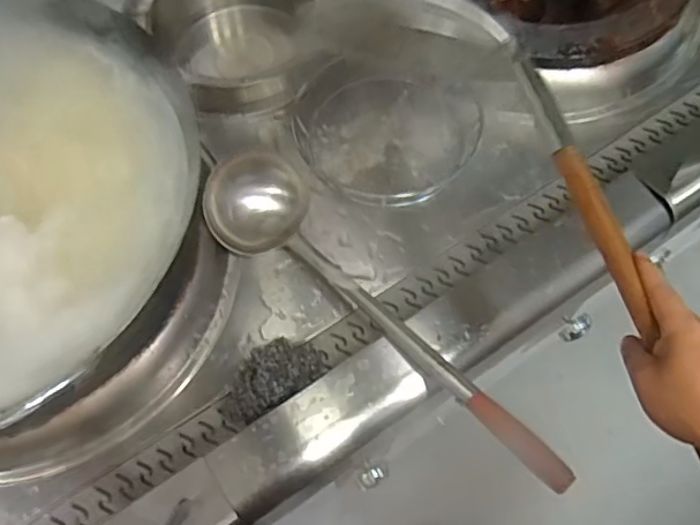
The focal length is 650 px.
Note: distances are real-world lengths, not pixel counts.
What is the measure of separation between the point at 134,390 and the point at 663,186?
662 mm

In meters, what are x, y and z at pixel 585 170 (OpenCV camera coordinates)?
(0.201, -0.079, 0.559)

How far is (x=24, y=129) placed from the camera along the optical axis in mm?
702

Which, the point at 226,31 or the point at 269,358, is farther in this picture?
the point at 226,31

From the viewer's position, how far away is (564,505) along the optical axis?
4.529 ft

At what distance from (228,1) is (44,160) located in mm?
441

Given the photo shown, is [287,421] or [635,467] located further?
[635,467]

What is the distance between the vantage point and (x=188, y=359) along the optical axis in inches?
30.01

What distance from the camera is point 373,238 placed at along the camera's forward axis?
816mm

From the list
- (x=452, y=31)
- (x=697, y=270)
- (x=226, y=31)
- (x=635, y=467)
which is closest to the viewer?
(x=452, y=31)

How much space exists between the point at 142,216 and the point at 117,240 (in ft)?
0.115

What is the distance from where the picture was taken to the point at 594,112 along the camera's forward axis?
0.907 metres

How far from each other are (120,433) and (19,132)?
13.90 inches

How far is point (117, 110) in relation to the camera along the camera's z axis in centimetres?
70.8

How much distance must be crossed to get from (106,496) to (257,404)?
192mm

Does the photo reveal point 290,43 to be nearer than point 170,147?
No

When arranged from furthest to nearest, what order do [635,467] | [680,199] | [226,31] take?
[635,467] → [226,31] → [680,199]

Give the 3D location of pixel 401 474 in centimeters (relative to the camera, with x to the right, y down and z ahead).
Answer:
(11.3, 46.3, 141.4)

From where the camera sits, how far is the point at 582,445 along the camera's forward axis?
1.430 meters

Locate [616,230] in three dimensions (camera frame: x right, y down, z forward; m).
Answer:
(0.219, -0.027, 0.540)

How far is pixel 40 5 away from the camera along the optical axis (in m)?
0.694

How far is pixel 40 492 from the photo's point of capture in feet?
2.305

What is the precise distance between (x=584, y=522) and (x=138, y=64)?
1.241 m
